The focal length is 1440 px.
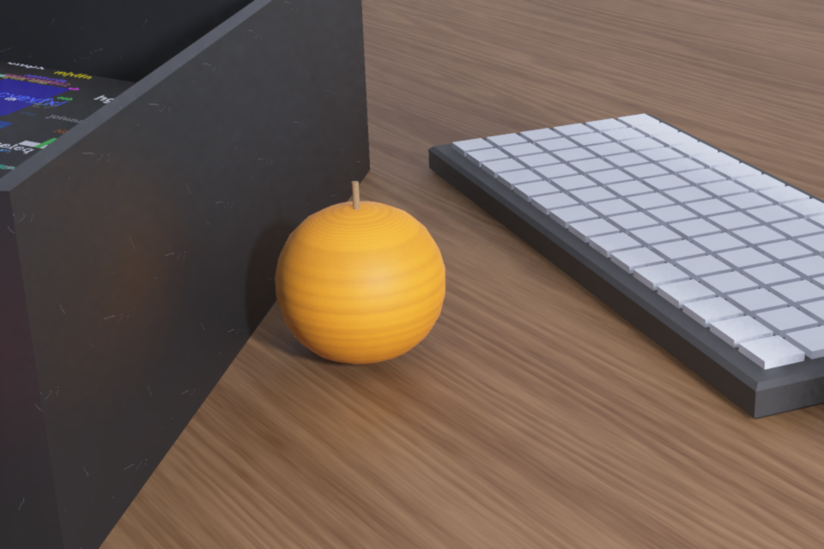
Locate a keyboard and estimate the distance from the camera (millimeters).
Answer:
(669,244), 593 millimeters

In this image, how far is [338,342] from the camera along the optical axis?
20.24 inches

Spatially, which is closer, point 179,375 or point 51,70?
point 179,375

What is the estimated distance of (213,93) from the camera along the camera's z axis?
0.511m

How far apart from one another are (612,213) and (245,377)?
0.625 feet

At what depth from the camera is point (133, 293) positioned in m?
0.447

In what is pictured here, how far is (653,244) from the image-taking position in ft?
1.957

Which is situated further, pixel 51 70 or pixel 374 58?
pixel 374 58

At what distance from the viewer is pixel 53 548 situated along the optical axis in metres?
0.406

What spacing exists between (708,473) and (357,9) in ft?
1.126

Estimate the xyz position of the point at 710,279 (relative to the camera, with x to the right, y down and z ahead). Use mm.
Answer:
(116, 2, 558)

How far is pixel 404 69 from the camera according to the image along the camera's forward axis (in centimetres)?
94.6

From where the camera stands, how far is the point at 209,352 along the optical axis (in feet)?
1.703

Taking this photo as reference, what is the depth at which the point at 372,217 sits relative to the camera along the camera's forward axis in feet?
1.702

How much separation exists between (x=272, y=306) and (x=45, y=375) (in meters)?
0.207

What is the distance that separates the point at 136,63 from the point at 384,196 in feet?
0.502

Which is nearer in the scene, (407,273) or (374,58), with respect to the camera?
(407,273)

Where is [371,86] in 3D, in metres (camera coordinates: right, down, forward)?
(-0.026, -0.119, 0.909)
